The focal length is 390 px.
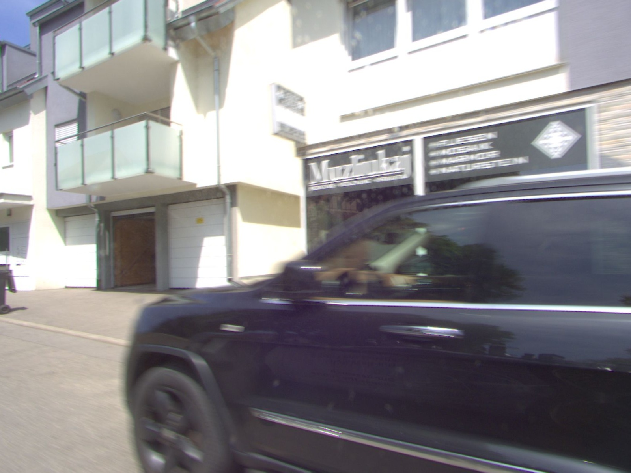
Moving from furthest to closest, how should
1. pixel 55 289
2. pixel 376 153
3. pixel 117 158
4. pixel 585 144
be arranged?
pixel 55 289, pixel 117 158, pixel 376 153, pixel 585 144

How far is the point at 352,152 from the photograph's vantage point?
6.69m

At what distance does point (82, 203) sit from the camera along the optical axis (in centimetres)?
1213

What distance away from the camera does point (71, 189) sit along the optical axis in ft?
33.5

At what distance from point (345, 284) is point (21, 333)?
6.93 metres

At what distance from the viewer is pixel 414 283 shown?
323cm

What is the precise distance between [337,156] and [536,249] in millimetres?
5424

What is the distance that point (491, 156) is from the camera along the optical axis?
17.7ft

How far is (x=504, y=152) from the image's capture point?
5340mm

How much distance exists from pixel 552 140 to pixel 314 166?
377 centimetres

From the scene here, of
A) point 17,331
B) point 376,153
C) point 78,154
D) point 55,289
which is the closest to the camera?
point 376,153

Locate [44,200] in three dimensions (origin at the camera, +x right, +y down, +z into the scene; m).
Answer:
(-8.72, -1.11, 12.95)

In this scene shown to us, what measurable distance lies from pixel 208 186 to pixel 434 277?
7591mm

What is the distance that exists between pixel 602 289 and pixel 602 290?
1.3 inches

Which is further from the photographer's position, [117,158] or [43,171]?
[43,171]

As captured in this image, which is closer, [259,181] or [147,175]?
[147,175]

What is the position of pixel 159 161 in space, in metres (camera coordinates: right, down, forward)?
(-3.41, -1.58, 8.69)

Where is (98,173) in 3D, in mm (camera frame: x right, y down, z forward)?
(-5151, -1435, 9495)

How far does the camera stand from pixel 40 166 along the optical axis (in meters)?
12.9

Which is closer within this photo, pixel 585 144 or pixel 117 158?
pixel 585 144

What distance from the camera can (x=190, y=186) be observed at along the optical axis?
9899 mm

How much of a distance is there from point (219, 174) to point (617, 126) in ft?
24.8

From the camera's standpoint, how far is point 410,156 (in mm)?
6093
